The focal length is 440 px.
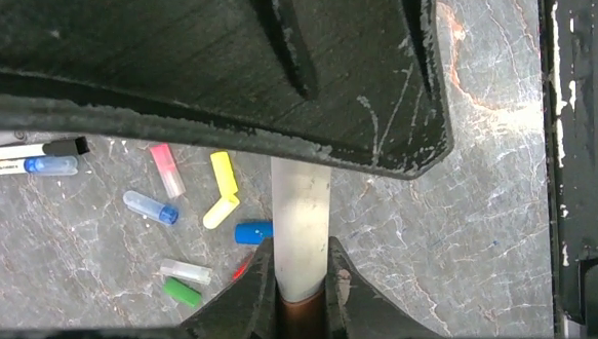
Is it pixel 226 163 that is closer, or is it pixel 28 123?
pixel 28 123

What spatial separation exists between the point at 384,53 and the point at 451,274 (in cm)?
27.1

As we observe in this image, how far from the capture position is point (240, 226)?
1.063ft

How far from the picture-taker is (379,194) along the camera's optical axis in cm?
30.2

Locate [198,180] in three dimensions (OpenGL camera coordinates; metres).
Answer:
(-0.074, -0.008, -0.331)

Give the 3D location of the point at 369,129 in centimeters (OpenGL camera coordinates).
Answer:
(1.2, 0.7, -7.5)

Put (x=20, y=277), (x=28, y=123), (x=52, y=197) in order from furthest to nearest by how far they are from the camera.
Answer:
(x=20, y=277)
(x=52, y=197)
(x=28, y=123)

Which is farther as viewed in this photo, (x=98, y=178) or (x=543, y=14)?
(x=98, y=178)

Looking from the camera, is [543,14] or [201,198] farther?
[201,198]

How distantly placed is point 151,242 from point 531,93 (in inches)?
11.60

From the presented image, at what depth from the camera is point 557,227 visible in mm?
280

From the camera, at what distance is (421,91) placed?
0.077 meters

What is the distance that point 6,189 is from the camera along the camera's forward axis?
1.236 feet

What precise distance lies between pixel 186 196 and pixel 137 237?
6.2 centimetres

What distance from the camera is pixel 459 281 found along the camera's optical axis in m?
0.308

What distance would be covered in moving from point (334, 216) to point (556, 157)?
14.6cm

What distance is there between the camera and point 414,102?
77mm

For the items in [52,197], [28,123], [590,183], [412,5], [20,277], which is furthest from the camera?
[20,277]

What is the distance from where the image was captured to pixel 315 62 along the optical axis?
0.212ft

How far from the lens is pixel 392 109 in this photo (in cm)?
7.5

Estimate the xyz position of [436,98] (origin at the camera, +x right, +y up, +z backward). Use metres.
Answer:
(0.024, 0.013, -0.078)

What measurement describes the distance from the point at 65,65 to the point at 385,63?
0.045 meters
